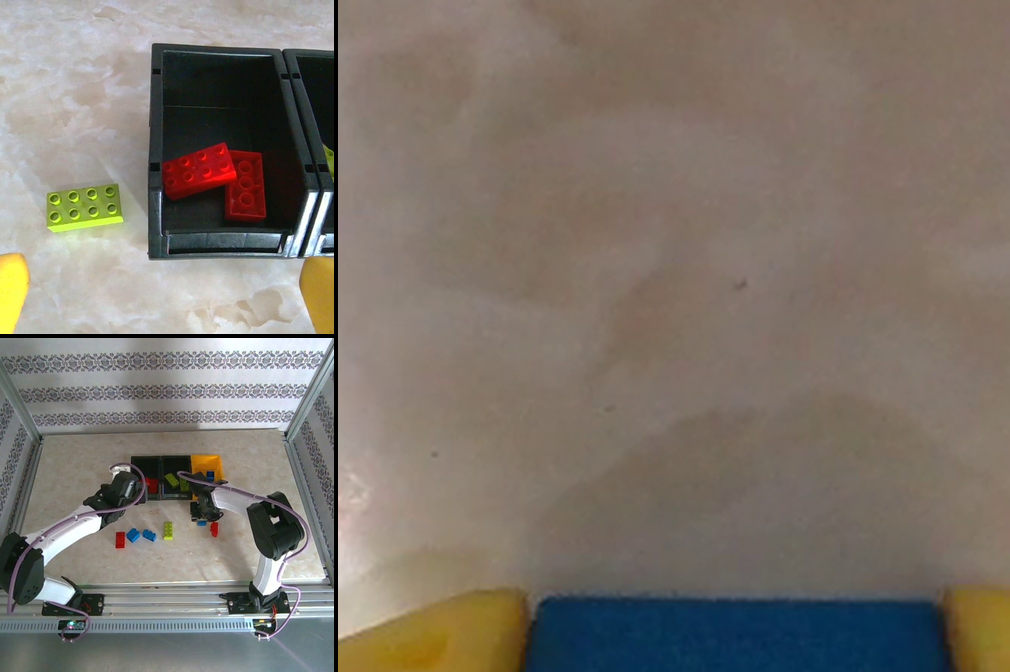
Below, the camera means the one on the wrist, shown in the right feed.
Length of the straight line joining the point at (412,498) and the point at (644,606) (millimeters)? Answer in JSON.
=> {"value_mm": 20}
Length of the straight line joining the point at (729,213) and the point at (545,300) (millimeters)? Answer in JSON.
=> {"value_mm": 15}
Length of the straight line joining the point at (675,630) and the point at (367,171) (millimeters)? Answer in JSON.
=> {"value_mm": 41}
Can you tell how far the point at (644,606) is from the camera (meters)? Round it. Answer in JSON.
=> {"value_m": 0.09}
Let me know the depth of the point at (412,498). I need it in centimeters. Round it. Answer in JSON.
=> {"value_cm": 10}
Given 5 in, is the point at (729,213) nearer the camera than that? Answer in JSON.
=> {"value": true}
